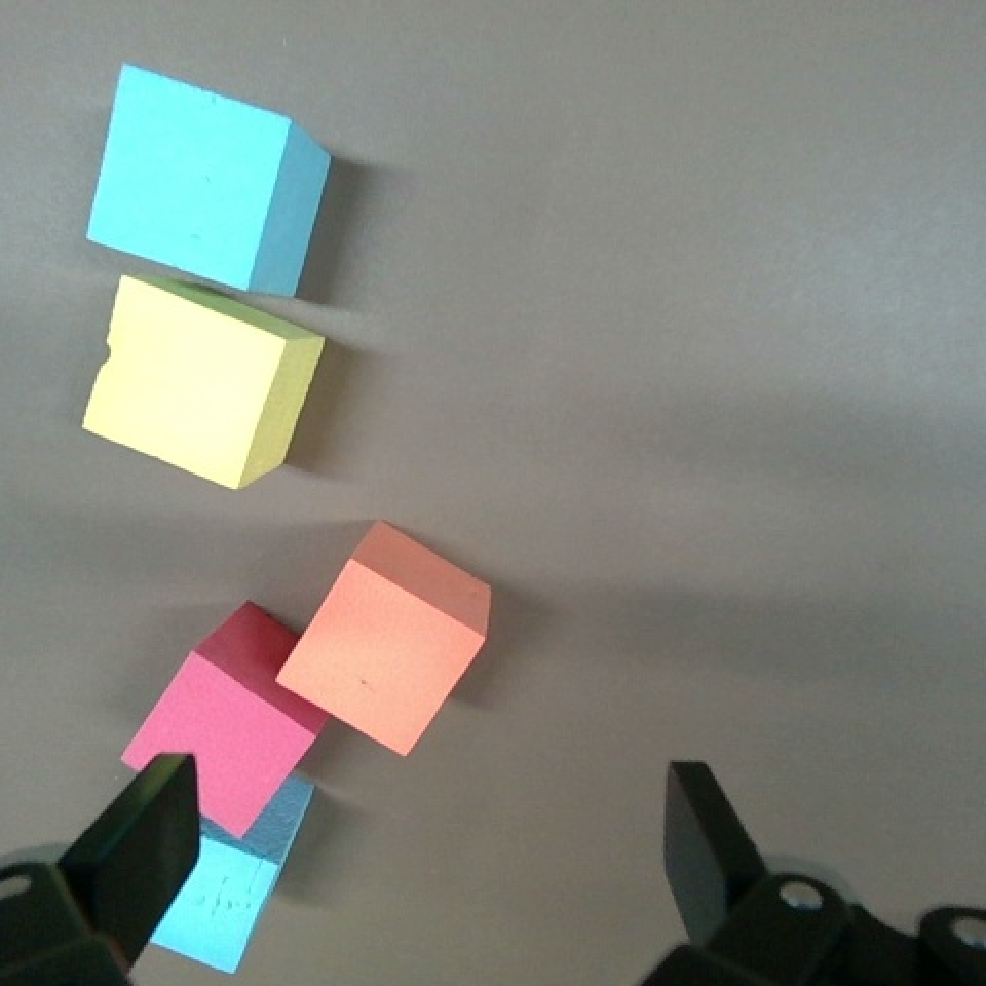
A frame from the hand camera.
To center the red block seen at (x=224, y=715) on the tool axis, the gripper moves 9.3 cm left and 3.6 cm down.
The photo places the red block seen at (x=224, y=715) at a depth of 31.6 cm.
